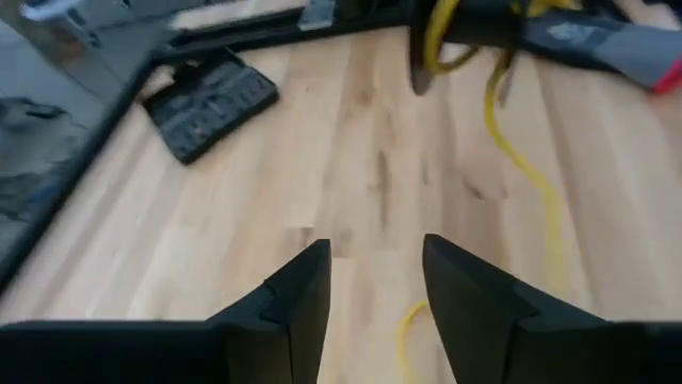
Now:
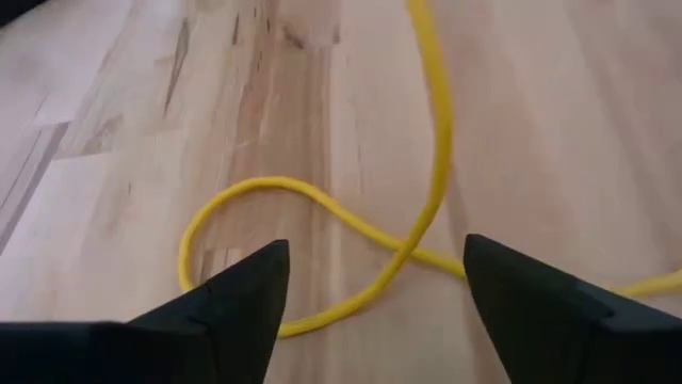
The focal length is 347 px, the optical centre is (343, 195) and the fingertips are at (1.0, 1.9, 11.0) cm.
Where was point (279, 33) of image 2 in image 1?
[460, 182]
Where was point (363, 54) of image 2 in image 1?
[527, 213]
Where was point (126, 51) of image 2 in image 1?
[338, 174]
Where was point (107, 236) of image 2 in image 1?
[363, 328]
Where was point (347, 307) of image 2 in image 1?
out of view
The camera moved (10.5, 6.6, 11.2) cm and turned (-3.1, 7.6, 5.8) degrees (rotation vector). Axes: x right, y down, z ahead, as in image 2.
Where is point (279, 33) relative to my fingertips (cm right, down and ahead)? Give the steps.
Match in image 1: (460, 182)
Lens distortion: small
With the camera's turn undone = (460, 182) rotated by (3.1, -7.6, -5.8) degrees = (408, 155)
Shift in x = 408 − 279 = 129 px
Pixels from centre = 408 − 343 = 65 px
Depth = (focal length × move right − pixels from centre × move ahead) / shift = (347 × 10.5 − 65 × 11.2) / 129 = (3643.5 − 728) / 129 = 2915.5 / 129 = 22.6 cm
Right of the camera = (x − centre x) × depth / focal length = (279 − 343) × 22.6 / 347 = -4.2 cm
Down from the camera = (y − centre y) × depth / focal length = (33 − 195) × 22.6 / 347 = -10.6 cm
From the fingertips = (right, down, depth) − fingertips = (-4.2, -10.6, 22.6) − (1.0, 1.9, 11.0) = (-5.2, -12.5, 11.6) cm
Between the fingers? no
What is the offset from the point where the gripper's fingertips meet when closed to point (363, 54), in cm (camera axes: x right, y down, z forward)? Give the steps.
Match in image 1: (527, 213)
Lens distortion: small
With the camera's turn undone = (527, 213) rotated by (3.1, -7.6, -5.8) degrees = (472, 178)
Shift in y = 178 − 54 = 124 px
Pixels from centre = 178 − 195 = -17 px
Depth = (focal length × move down − pixels from centre × move ahead) / shift = (347 × 6.6 − (-17) × 11.2) / 124 = (2290.2 − (-190.4)) / 124 = 2480.6 / 124 = 20.0 cm
Right of the camera = (x − centre x) × depth / focal length = (363 − 343) × 20.0 / 347 = 1.2 cm
Down from the camera = (y − centre y) × depth / focal length = (54 − 195) × 20.0 / 347 = -8.1 cm
From the fingertips = (right, down, depth) − fingertips = (1.2, -8.1, 20.0) − (1.0, 1.9, 11.0) = (0.2, -10.0, 9.0) cm
Between the fingers? no
